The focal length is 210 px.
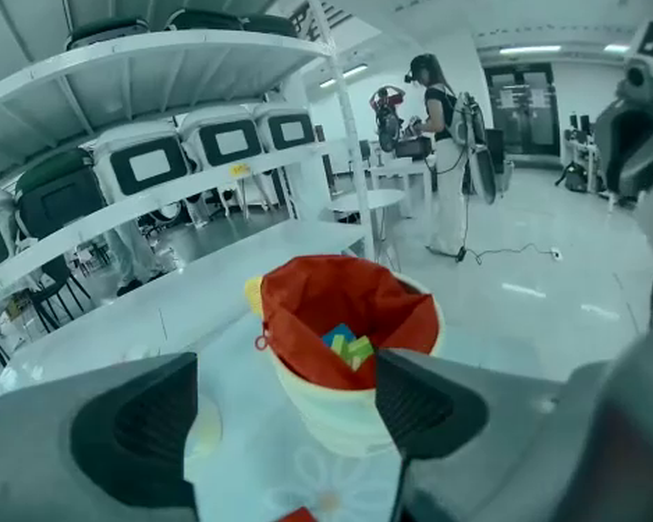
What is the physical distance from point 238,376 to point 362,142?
15.099 ft

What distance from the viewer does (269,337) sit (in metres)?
0.163

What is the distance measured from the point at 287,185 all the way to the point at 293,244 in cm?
56.2

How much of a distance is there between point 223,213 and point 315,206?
10.864 feet

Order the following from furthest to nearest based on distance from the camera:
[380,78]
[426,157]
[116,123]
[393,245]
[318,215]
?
[380,78] > [393,245] > [426,157] > [318,215] > [116,123]

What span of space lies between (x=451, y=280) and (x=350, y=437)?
5.300 ft

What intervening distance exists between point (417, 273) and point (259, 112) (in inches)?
61.27

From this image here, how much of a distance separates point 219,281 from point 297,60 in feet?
3.339

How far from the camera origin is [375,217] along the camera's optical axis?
2281mm

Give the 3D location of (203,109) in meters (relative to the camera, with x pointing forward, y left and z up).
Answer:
(0.550, 0.413, 0.542)

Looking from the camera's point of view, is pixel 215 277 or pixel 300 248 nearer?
pixel 215 277

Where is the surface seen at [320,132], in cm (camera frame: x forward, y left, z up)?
(391.0, 4.3, 264.4)

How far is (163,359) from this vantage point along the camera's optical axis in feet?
0.190

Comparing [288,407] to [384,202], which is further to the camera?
[384,202]

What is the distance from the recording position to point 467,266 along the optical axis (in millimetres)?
1595

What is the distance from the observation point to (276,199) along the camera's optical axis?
10.900 feet

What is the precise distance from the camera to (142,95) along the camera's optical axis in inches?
18.87

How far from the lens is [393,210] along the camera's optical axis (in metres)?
2.972

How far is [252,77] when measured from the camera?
2.431 ft

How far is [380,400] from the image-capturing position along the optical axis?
0.081m

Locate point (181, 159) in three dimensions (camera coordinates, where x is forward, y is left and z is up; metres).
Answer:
(0.555, 0.481, 0.349)

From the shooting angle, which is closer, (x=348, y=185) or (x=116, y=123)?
(x=116, y=123)

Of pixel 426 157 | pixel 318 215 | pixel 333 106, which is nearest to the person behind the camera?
pixel 318 215
